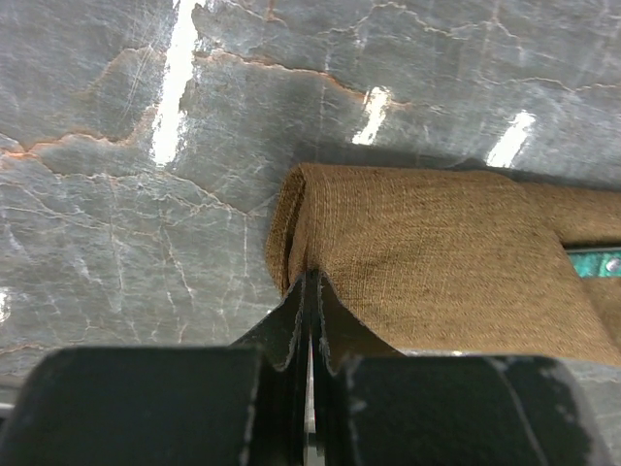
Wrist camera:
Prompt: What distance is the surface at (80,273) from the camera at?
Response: 15.9 cm

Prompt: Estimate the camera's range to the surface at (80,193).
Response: 14.1 cm

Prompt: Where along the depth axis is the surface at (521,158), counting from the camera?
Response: 15.2 cm

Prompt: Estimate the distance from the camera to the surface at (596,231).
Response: 15.2 cm

